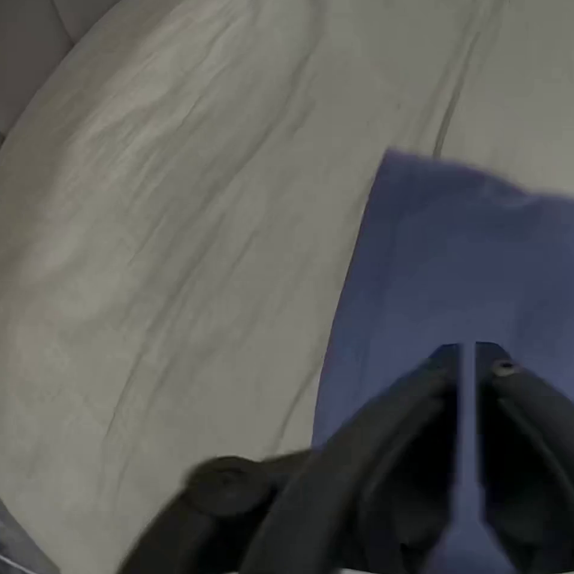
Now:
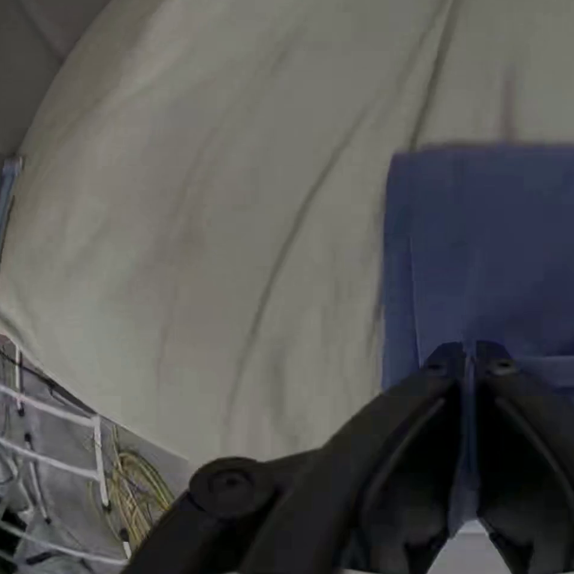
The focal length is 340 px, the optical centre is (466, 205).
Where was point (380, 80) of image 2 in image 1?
[267, 424]
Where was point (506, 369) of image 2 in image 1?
on the gripper
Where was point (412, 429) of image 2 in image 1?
on the gripper
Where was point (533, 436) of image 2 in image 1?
on the gripper
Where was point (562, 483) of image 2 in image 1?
on the gripper
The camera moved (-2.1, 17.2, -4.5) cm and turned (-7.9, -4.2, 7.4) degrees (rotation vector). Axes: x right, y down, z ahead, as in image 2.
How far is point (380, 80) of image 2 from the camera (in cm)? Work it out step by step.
In image 1: (267, 424)
Lens distortion: too large to triangulate
Depth by eye ~ 18.9 cm
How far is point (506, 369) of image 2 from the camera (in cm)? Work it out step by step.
In image 1: it moves with the camera, so can't triangulate
Depth by eye ~ 8.6 cm
